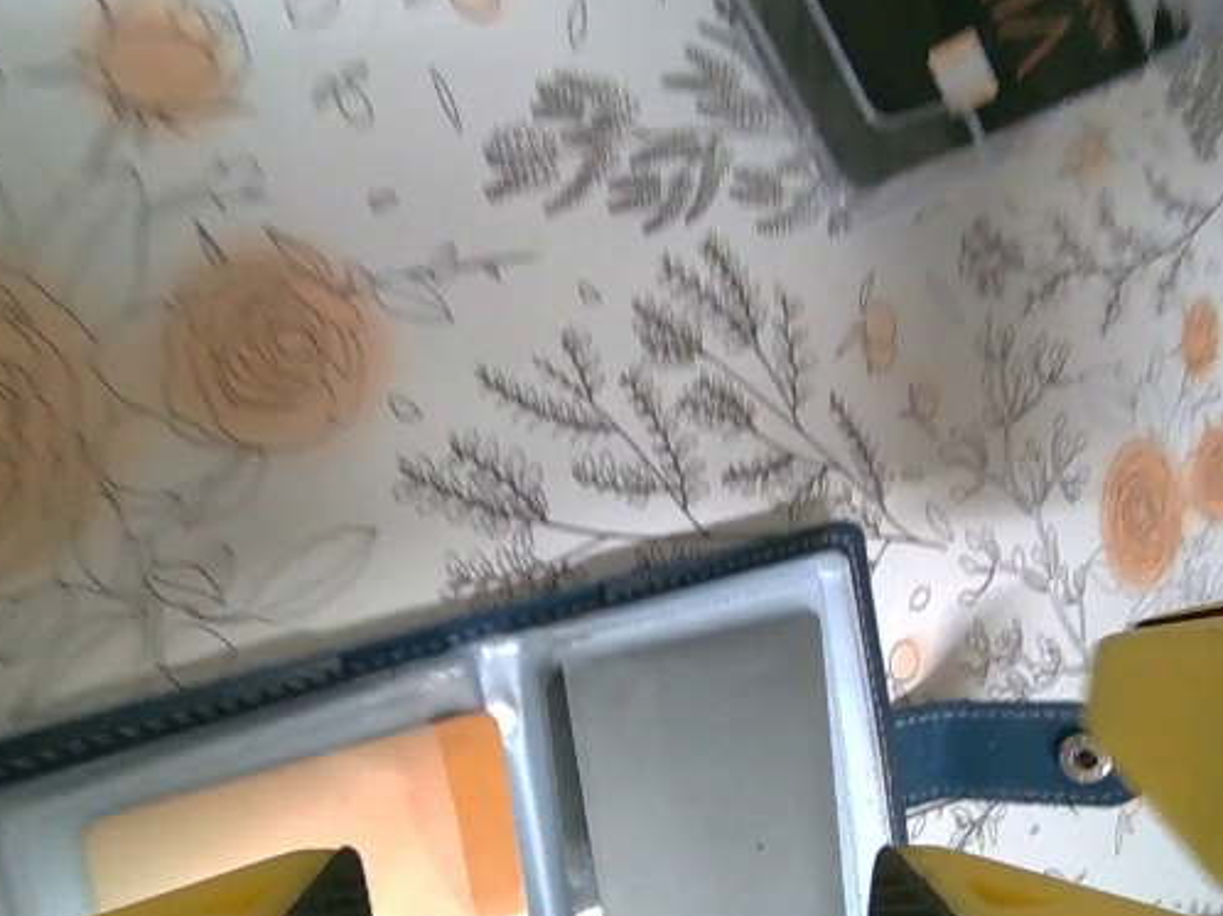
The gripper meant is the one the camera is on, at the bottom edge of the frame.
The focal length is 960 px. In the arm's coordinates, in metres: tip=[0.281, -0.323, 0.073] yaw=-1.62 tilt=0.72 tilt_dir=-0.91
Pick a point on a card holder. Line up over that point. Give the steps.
Card holder: pixel (305, 674)
Spot straight below the gripper: (434, 793)
Error right in the picture ~ -0.015 m
Error up in the picture ~ 0.017 m
Picture right, in the arm's axes = (cos(yaw), sin(yaw)) = (cos(-1.62), sin(-1.62)) = (-0.049, -0.999)
Picture up, in the arm's axes = (-sin(yaw), cos(yaw)) = (0.999, -0.049)
Move = error right * picture right + error up * picture up = -0.015 * (-0.049, -0.999) + 0.017 * (0.999, -0.049) = (0.018, 0.014) m
Goal = tip + move = (0.281, -0.323) + (0.018, 0.014) = (0.299, -0.309) m
Length of the move = sqrt(0.018**2 + 0.014**2) = 0.023 m
Lined up to begin with (within 0.02 m)? 0.023 >= 0.02, so no
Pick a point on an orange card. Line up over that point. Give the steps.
Orange card: pixel (298, 823)
Spot straight below the gripper: (434, 793)
Error right in the picture ~ -0.019 m
Error up in the picture ~ -0.002 m
Picture right, in the arm's axes = (cos(yaw), sin(yaw)) = (cos(-1.62), sin(-1.62)) = (-0.049, -0.999)
Picture up, in the arm's axes = (-sin(yaw), cos(yaw)) = (0.999, -0.049)
Move = error right * picture right + error up * picture up = -0.019 * (-0.049, -0.999) + (-0.002) * (0.999, -0.049) = (-0.001, 0.019) m
Goal = tip + move = (0.281, -0.323) + (-0.001, 0.019) = (0.280, -0.304) m
Length of the move = sqrt((-0.001)**2 + 0.019**2) = 0.019 m
Lined up to begin with (within 0.02 m)? 0.019 < 0.02, so yes
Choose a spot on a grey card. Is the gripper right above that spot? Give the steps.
Grey card: pixel (715, 811)
Spot straight below the gripper: (434, 793)
Error right in the picture ~ 0.052 m
Error up in the picture ~ -0.012 m
Picture right, in the arm's axes = (cos(yaw), sin(yaw)) = (cos(-1.62), sin(-1.62)) = (-0.049, -0.999)
Picture up, in the arm's axes = (-sin(yaw), cos(yaw)) = (0.999, -0.049)
Move = error right * picture right + error up * picture up = 0.052 * (-0.049, -0.999) + (-0.012) * (0.999, -0.049) = (-0.015, -0.051) m
Goal = tip + move = (0.281, -0.323) + (-0.015, -0.051) = (0.266, -0.374) m
Length of the move = sqrt((-0.015)**2 + (-0.051)**2) = 0.053 m
Lined up (within 0.02 m)? 0.053 >= 0.02, so no
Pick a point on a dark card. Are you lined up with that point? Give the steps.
Dark card: pixel (961, 25)
Spot straight below the gripper: (434, 793)
Error right in the picture ~ 0.082 m
Error up in the picture ~ 0.116 m
Picture right, in the arm's axes = (cos(yaw), sin(yaw)) = (cos(-1.62), sin(-1.62)) = (-0.049, -0.999)
Picture up, in the arm's axes = (-sin(yaw), cos(yaw)) = (0.999, -0.049)
Move = error right * picture right + error up * picture up = 0.082 * (-0.049, -0.999) + 0.116 * (0.999, -0.049) = (0.112, -0.088) m
Goal = tip + move = (0.281, -0.323) + (0.112, -0.088) = (0.393, -0.411) m
Length of the move = sqrt(0.112**2 + (-0.088)**2) = 0.142 m
Lined up (within 0.02 m)? 0.142 >= 0.02, so no
